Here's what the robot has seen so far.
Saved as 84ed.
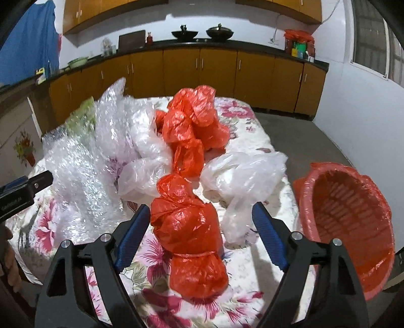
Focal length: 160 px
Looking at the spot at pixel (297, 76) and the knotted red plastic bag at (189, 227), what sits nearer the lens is the knotted red plastic bag at (189, 227).
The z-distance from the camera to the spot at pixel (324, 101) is one hundred thirty-five centimetres.
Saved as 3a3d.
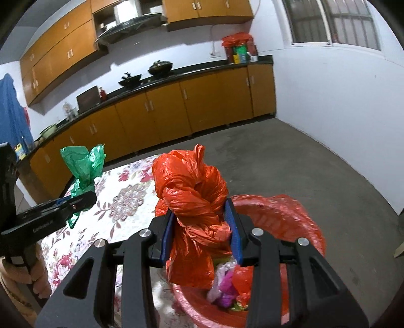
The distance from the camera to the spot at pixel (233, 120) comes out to one hundred eighty centimetres.
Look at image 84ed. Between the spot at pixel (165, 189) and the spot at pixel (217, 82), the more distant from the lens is the spot at pixel (217, 82).
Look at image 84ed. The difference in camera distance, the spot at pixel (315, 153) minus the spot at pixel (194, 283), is one hundred two centimetres.
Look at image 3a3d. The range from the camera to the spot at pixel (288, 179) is ninety-eight centimetres.
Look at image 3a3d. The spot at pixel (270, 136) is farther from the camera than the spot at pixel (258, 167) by thirty-five centimetres.
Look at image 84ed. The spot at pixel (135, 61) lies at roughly one hundred thirty centimetres from the camera.
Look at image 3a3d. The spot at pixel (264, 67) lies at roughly one hundred forty-nine centimetres from the camera.
